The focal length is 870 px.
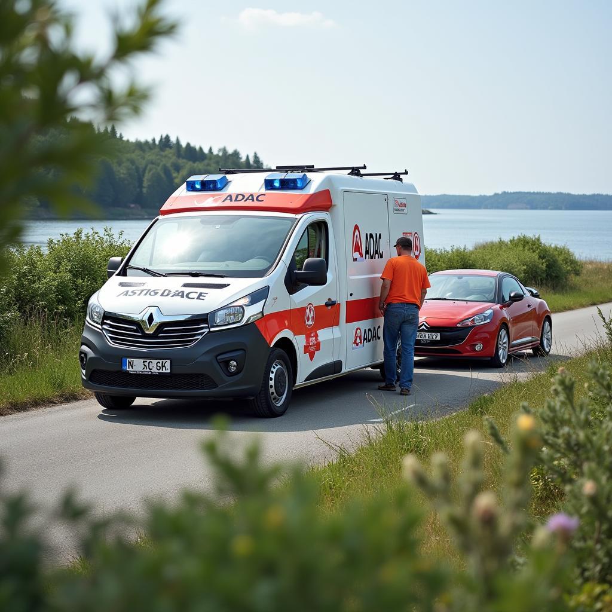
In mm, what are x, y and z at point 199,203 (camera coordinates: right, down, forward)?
(-1321, -1269, 10789)

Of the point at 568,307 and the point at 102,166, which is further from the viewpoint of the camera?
the point at 568,307

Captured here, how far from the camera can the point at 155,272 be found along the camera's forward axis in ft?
32.7

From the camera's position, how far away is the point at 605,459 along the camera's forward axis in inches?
104

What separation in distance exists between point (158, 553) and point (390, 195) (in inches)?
449

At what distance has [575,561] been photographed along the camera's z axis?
239 centimetres

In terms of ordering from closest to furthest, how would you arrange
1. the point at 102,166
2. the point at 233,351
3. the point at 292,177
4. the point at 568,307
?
the point at 102,166 < the point at 233,351 < the point at 292,177 < the point at 568,307

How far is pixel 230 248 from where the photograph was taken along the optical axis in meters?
9.98

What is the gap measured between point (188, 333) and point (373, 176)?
500 centimetres

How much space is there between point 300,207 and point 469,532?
345 inches

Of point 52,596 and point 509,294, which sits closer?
point 52,596

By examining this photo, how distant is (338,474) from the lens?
236 inches

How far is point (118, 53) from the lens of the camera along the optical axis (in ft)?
5.34

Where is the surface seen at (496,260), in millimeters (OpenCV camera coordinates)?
(6357, -1502, 29000)

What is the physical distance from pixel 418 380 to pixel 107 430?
212 inches

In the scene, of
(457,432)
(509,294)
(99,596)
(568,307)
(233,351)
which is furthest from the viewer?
(568,307)

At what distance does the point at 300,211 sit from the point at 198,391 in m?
2.63

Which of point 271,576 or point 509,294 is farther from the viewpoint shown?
point 509,294

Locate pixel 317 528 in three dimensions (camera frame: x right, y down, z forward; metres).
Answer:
(0.02, 0.35, 1.36)

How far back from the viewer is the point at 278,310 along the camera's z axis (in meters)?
9.43

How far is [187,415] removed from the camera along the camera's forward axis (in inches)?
381

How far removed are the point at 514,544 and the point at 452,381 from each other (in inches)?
342

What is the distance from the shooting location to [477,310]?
1438 cm
